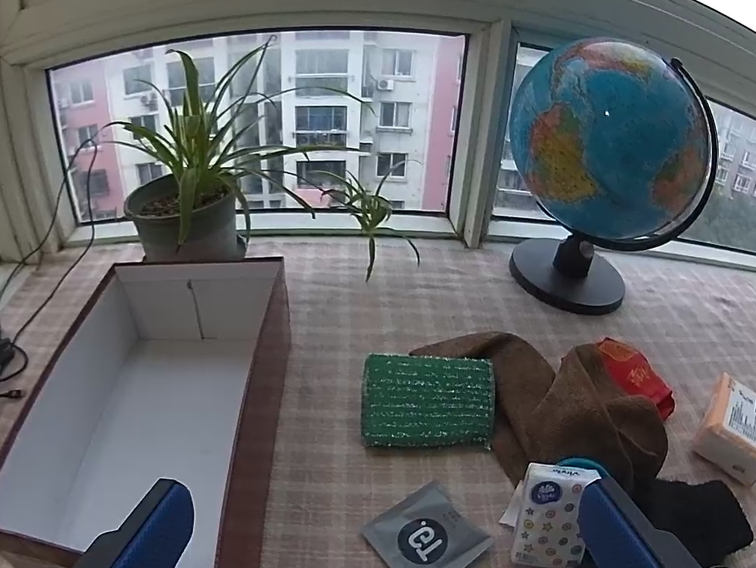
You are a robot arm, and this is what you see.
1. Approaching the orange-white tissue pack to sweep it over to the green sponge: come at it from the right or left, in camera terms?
Right
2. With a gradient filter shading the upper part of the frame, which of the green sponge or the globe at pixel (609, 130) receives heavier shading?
The globe
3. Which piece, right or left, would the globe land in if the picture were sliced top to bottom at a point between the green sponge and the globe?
Right
